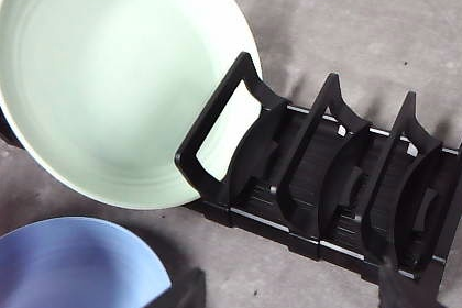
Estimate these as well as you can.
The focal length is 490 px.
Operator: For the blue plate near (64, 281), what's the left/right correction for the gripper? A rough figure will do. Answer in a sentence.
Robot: The arm's lateral step to align the jaws with the blue plate near (64, 281) is 0.17 m to the left.
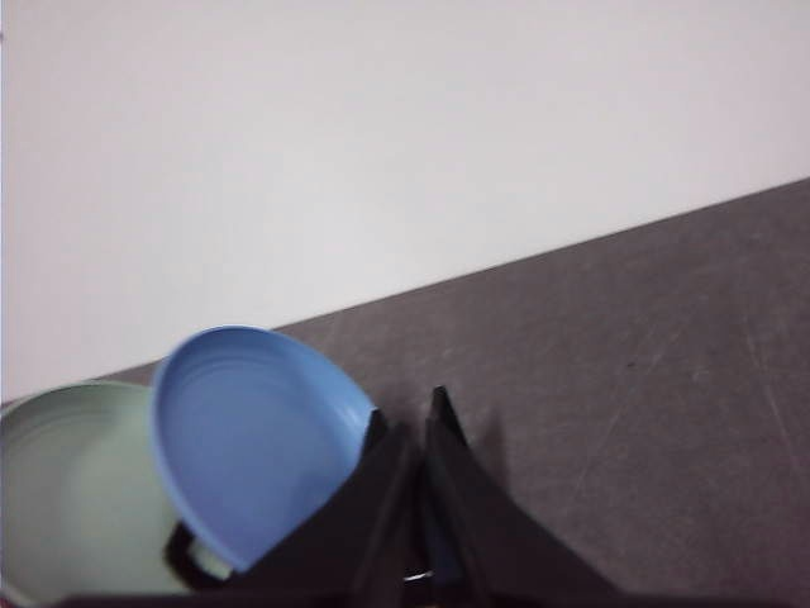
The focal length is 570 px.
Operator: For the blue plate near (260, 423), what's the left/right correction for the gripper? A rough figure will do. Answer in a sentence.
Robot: The arm's lateral step to align the jaws with the blue plate near (260, 423) is 0.11 m to the left.
